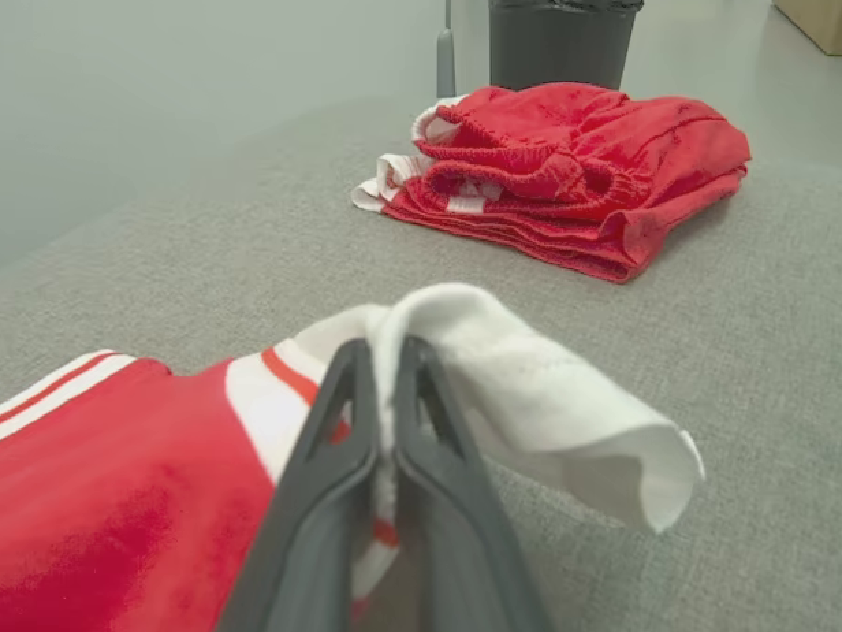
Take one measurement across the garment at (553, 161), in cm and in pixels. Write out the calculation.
Actual span ≈ 15.0 cm
Edge pixels: (415, 121), (705, 206)
Apparent span = √((705 − 415)² + (206 − 121)²) = 302 px
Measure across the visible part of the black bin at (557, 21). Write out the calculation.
Actual span ≈ 23.5 cm
Edge pixels: (490, 21), (633, 21)
Apparent span = 633 − 490 = 143 px
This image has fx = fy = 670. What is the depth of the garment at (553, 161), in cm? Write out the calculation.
Distance = focal length × actual span ÷ apparent span = 670 × 15.0 ÷ 302 = 33.3 cm
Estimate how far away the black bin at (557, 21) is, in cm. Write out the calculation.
Distance = focal length × actual span ÷ apparent span = 670 × 23.5 ÷ 143 = 110.1 cm
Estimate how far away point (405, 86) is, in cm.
113.3
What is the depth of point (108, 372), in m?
0.248
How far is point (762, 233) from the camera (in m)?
0.337
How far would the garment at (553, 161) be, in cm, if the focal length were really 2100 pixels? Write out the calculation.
Distance = focal length × actual span ÷ apparent span = 2100 × 15.0 ÷ 302 = 104.3 cm
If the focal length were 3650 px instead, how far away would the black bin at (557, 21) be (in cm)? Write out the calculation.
Distance = focal length × actual span ÷ apparent span = 3650 × 23.5 ÷ 143 = 599.8 cm
